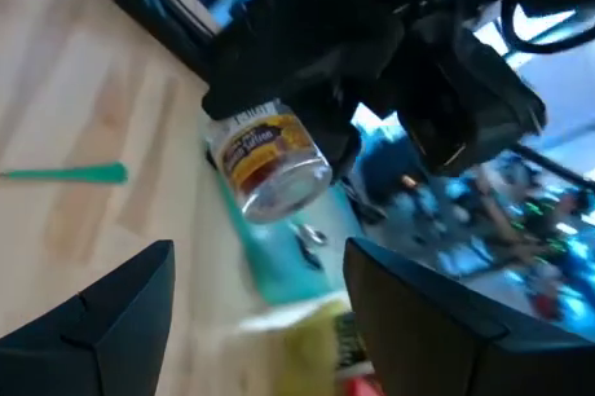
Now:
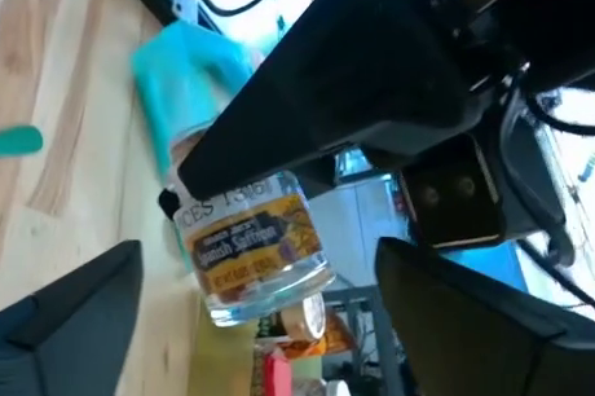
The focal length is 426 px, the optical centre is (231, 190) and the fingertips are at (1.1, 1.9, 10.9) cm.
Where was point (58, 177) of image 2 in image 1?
[141, 206]
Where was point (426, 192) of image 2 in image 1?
[425, 125]
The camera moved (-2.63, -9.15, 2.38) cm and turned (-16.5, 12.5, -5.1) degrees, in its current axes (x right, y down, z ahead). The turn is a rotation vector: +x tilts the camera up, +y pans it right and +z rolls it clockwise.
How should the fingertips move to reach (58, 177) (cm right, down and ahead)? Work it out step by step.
In image 1: (141, 206)
Lens distortion: small
Without the rotation = (141, 206) rotated by (16.5, -12.5, 5.1) degrees = (36, 63)
Parallax in y = 63 - 177 = -114 px
Pixels from centre = 63 - 190 = -127 px
Depth = (focal length × move down - pixels from centre × move ahead) / parallax = (426 × (-9.15) - (-127) × 2.38) / (-114) = (-3897.9 - (-302.26)) / (-114) = -3595.64 / (-114) = 31.5 cm
Right of the camera = (x - centre x) × depth / focal length = (58 - 231) × 31.5 / 426 = -12.8 cm
Down from the camera = (y - centre y) × depth / focal length = (177 - 190) × 31.5 / 426 = -1.0 cm
From the fingertips = (right, down, depth) - fingertips = (-12.8, -1.0, 31.5) - (1.1, 1.9, 10.9) = (-13.9, -2.9, 20.6) cm
Between the fingers? no
